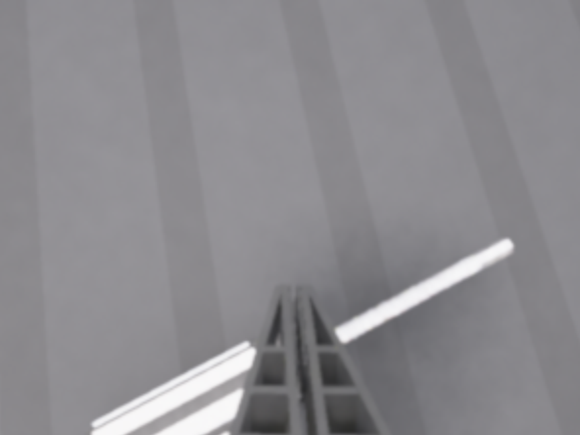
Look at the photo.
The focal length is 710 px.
* **distance, fingertips to the screwdriver:** 3.1 cm
* **end effector to the point at (100, 241) axial:** 4.1 cm
* **the point at (165, 375) range from camera:** 17.7 cm
